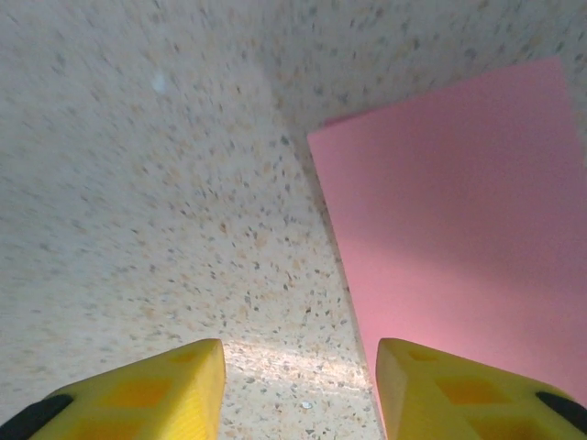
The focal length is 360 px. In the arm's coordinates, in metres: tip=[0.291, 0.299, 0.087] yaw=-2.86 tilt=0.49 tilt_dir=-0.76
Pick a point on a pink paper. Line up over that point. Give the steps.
Pink paper: pixel (453, 185)
Where the gripper would land: (341, 292)
Gap right in the picture ≈ 0.047 m
Gap up in the picture ≈ 0.048 m
Picture right, in the arm's axes = (cos(yaw), sin(yaw)) = (cos(-2.86), sin(-2.86)) = (-0.961, -0.278)
Picture up, in the arm's axes = (-sin(yaw), cos(yaw)) = (0.278, -0.961)
Move = gap right × picture right + gap up × picture up = 0.047 × (-0.961, -0.278) + 0.048 × (0.278, -0.961) = (-0.032, -0.059) m
Target = tip + move = (0.291, 0.299) + (-0.032, -0.059) = (0.259, 0.240) m
Distance to move = √((-0.032)² + (-0.059)²) = 0.067 m
Lined up to begin with (within 0.02 m)? 0.067 ≥ 0.02, so no
